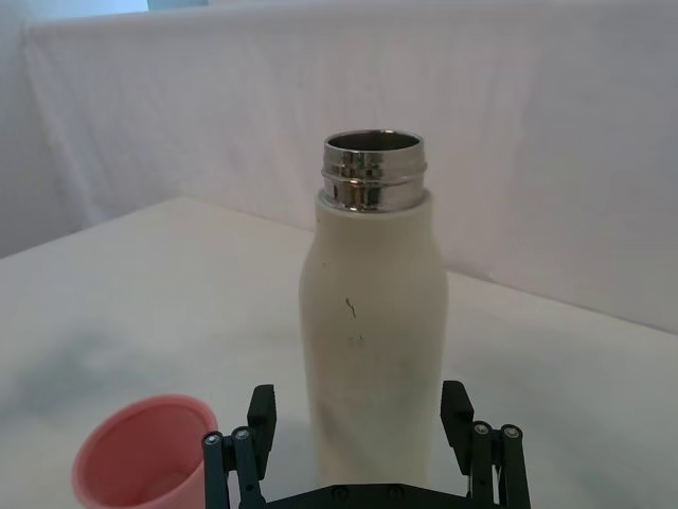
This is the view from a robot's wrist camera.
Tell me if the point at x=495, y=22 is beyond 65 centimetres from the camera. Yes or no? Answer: no
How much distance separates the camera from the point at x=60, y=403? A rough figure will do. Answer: Somewhere near 34 centimetres.
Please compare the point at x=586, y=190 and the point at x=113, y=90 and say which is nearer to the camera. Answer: The point at x=586, y=190 is in front.
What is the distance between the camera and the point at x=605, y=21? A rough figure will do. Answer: Approximately 33 centimetres.
